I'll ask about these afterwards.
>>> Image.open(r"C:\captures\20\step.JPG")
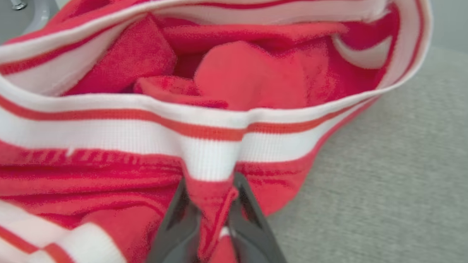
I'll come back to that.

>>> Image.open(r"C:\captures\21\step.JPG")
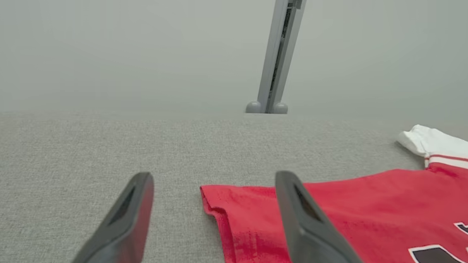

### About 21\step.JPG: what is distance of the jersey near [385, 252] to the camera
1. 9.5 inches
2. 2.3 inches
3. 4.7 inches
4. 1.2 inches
1

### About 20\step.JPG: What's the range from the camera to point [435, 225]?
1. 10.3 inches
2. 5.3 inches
2

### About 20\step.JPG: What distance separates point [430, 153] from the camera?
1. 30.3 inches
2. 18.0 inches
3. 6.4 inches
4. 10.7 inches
3

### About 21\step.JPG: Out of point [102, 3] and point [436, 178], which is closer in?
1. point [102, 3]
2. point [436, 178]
2

